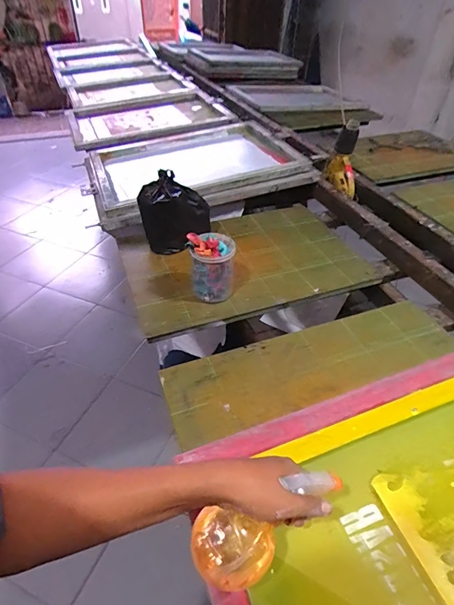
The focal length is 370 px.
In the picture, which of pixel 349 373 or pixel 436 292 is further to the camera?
pixel 436 292

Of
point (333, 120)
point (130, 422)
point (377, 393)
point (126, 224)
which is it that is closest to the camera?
point (377, 393)

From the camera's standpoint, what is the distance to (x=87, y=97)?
184.0cm

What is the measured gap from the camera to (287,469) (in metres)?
0.395

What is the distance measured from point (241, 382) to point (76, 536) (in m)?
0.366

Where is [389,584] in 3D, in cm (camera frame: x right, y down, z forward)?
(18.3, 31.8, 42.1)

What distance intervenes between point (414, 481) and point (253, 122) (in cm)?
128.3

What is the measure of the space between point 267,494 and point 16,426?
5.423 ft

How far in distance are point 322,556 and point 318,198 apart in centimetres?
101.1

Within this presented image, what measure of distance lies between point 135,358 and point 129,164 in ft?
3.098

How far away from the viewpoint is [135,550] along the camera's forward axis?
129.1 cm

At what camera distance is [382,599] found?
41.1cm

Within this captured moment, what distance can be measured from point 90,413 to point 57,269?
1231mm

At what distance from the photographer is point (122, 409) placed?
1.792 metres

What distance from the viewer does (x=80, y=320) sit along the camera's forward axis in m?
2.030

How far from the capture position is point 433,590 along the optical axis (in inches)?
16.25

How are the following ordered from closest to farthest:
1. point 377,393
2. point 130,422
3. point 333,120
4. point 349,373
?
point 377,393 → point 349,373 → point 333,120 → point 130,422

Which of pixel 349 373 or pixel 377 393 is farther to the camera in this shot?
pixel 349 373

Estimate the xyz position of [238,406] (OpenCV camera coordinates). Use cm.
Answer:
(1.9, 17.5, 62.9)

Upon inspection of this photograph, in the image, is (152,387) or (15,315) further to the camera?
(15,315)

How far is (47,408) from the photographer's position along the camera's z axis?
1.705m

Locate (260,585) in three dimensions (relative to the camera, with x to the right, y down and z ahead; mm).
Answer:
(38, 324, 426)

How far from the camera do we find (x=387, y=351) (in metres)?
0.724
